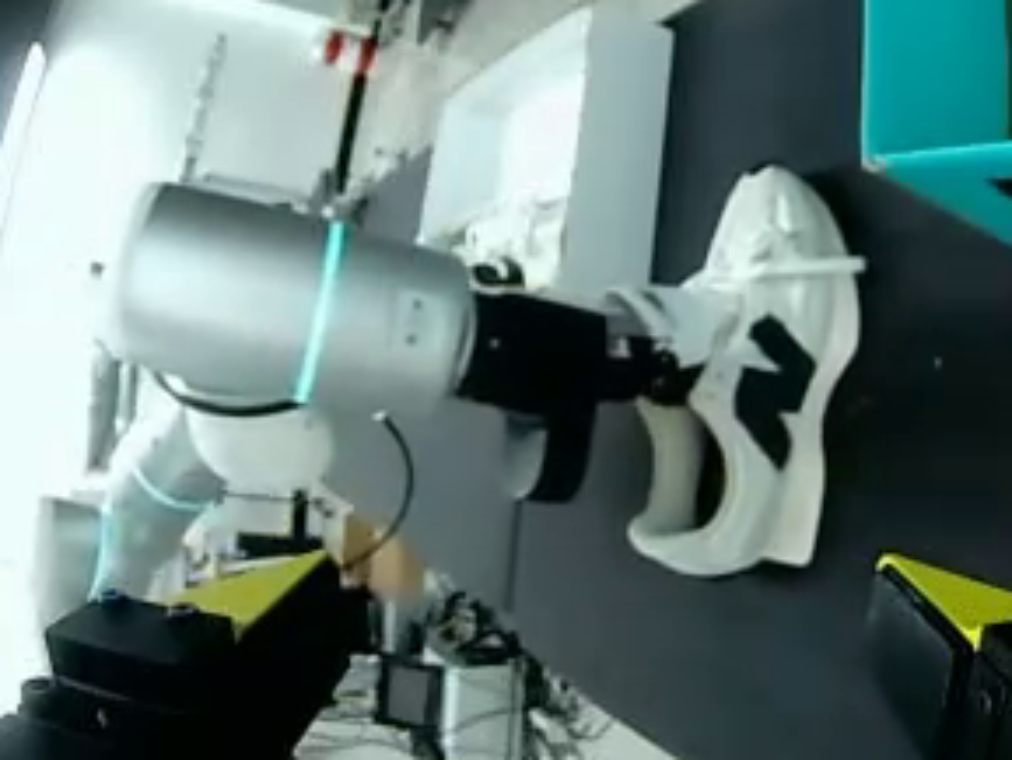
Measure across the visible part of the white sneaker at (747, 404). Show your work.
Real size ≈ 25.4 cm
Endpoints: (730, 197), (761, 560)
Size in pixels = √((761 - 730)² + (560 - 197)²) = 364 px
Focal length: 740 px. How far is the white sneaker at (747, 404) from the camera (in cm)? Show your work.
Depth = focal length · real size / size in pixels = 740 · 25.4 / 364 = 51.6 cm
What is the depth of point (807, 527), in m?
0.465
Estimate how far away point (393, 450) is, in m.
1.222
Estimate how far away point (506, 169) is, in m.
0.982
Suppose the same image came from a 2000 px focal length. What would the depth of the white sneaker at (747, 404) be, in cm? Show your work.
Depth = focal length · real size / size in pixels = 2000 · 25.4 / 364 = 139.6 cm
